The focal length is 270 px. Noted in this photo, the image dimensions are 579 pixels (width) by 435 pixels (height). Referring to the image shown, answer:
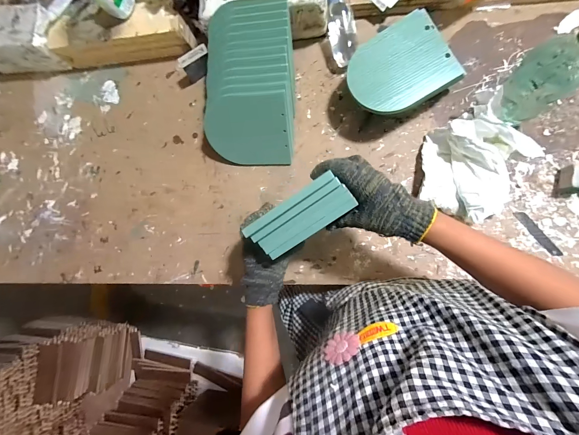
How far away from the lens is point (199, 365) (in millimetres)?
1319

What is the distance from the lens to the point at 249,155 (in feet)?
1.85

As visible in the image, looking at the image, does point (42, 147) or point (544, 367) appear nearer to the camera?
point (544, 367)

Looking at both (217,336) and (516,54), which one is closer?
(516,54)

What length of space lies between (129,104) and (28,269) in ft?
1.61

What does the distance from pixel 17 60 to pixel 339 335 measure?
978mm

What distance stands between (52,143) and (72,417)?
148.9 cm

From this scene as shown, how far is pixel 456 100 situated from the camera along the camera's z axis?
0.55 metres

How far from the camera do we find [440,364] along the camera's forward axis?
0.20 meters

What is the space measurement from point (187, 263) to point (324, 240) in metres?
0.32

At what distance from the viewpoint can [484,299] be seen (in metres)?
0.27

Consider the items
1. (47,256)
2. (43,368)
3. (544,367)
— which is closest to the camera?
(544,367)

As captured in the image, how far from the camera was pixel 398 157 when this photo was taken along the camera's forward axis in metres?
0.55

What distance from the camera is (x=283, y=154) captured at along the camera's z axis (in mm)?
559

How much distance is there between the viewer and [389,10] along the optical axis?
553mm

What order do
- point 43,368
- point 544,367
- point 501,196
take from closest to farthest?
point 544,367
point 501,196
point 43,368

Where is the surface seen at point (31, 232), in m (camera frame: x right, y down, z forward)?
(-0.663, 0.038, 0.683)

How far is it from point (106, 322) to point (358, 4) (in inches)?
65.93

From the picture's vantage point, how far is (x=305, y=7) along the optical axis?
0.52 meters

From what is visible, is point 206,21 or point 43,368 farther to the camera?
point 43,368

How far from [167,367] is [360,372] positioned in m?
1.46

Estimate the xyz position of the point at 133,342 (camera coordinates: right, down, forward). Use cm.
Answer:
(-80.6, 64.5, 136.7)

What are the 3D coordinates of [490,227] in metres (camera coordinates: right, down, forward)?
(0.380, 0.020, 0.502)
